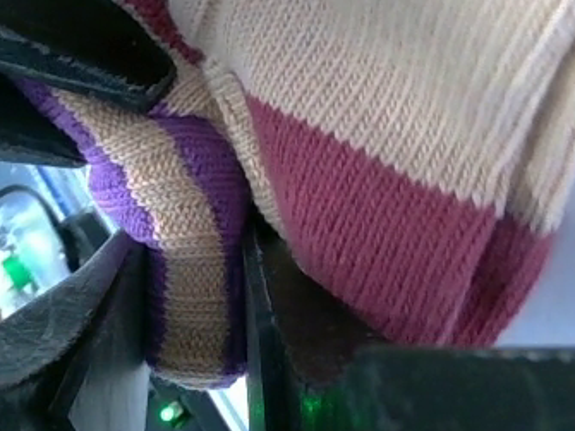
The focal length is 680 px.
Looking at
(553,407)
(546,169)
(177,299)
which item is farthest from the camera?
(177,299)

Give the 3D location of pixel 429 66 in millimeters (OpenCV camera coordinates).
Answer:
(17, -18, 79)

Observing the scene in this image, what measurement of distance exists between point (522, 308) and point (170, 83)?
0.066m

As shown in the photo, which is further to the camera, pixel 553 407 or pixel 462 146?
pixel 462 146

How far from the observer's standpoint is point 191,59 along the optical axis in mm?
111

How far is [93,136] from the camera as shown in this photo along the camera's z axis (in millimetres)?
115

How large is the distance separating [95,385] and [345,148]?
0.044 m

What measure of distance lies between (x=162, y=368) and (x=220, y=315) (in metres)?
0.015

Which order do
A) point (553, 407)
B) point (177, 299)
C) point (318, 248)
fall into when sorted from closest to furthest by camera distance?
point (553, 407)
point (318, 248)
point (177, 299)

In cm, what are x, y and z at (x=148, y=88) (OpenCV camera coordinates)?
(-2.3, -2.1, 11.0)

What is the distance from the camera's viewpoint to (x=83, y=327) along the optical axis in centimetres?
8.4

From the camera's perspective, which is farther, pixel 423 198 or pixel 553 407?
pixel 423 198

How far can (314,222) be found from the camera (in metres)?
0.100

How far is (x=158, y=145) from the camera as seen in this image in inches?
4.51

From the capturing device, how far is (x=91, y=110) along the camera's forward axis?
11.3 centimetres

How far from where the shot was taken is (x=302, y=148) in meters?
0.096

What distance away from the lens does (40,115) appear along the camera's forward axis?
0.379 ft

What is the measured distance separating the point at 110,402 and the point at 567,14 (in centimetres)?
7.2

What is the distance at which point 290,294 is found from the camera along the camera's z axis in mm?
98

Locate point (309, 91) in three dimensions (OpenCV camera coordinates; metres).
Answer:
(0.003, -0.017, 0.091)

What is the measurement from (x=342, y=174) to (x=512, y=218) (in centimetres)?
2.2

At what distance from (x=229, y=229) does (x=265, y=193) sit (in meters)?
0.010

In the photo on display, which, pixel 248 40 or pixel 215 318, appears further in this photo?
pixel 215 318
